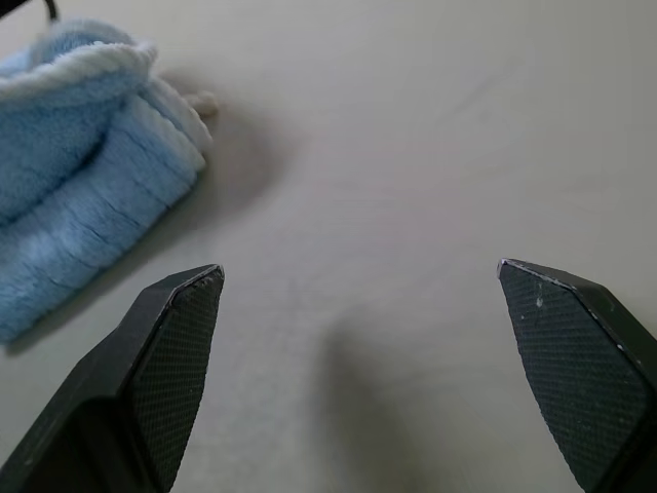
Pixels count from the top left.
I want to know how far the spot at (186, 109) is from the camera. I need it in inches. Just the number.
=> 6.6
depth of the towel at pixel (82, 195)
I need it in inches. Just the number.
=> 6.1
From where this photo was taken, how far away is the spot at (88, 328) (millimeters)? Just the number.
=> 155
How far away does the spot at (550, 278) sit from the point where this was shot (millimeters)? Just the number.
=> 79
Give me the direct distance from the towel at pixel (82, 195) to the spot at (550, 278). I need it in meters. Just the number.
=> 0.159
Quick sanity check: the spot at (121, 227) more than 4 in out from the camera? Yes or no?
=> Yes.
